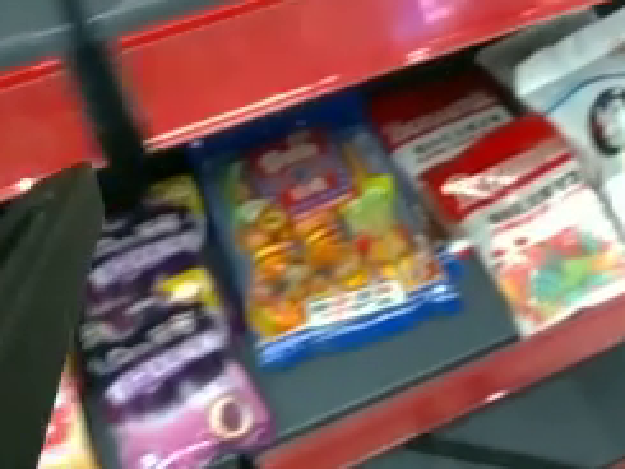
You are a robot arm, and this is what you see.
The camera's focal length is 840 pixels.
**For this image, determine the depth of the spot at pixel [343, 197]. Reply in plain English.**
It's roughly 27.4 in from the lens.

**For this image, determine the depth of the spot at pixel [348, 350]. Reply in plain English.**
It's roughly 25.4 in from the lens.

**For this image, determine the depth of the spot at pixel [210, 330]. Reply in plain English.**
It's roughly 25.9 in from the lens.

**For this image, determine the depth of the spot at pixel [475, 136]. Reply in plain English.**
It's roughly 28.7 in from the lens.

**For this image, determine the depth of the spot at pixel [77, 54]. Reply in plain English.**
It's roughly 10.8 in from the lens.

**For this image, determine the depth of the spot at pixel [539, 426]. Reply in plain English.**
It's roughly 40.2 in from the lens.

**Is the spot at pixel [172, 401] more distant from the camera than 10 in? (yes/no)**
yes

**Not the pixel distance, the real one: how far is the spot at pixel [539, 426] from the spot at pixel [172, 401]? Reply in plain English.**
I'd say 22.1 in.

